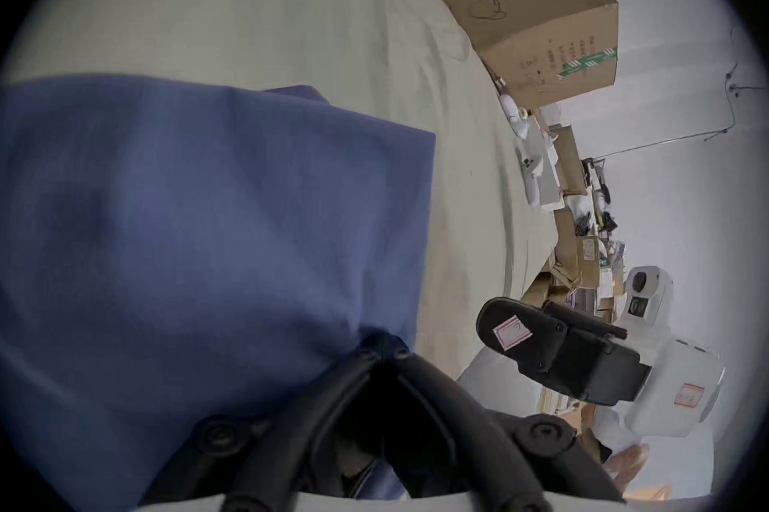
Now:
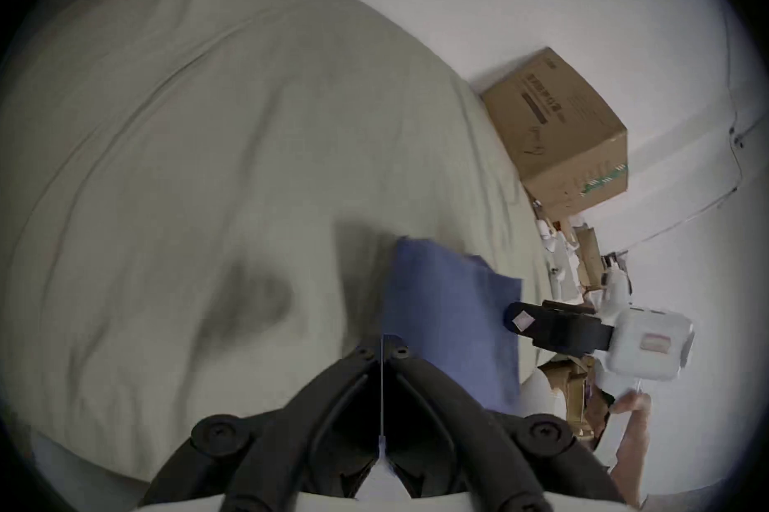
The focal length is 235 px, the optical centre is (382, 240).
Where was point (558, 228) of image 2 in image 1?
[530, 113]
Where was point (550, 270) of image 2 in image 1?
[522, 161]
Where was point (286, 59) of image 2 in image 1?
out of view
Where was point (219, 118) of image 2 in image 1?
out of view
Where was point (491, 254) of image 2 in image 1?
[371, 101]
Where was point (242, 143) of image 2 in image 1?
out of view
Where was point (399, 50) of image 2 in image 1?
out of view
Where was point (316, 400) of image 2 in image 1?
on the gripper
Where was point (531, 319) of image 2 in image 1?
moved
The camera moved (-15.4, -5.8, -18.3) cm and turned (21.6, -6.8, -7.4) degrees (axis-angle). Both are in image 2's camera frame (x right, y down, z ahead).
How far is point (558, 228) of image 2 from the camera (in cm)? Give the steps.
In image 1: (530, 113)
Lens distortion: too large to triangulate
Depth ≈ 107.5 cm
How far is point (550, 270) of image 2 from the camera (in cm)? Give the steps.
In image 1: (522, 161)
Lens distortion: too large to triangulate
Depth ≈ 64.9 cm
